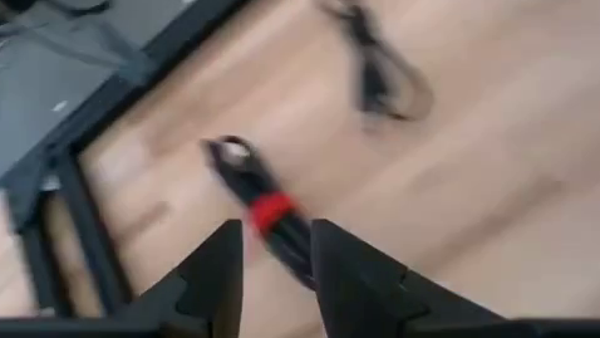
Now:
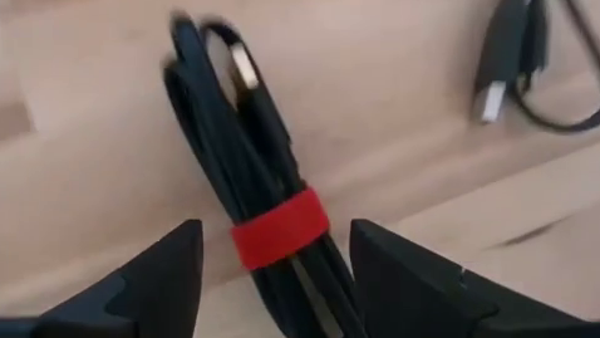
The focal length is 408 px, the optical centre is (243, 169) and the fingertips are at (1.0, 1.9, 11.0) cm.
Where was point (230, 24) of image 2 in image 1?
[236, 136]
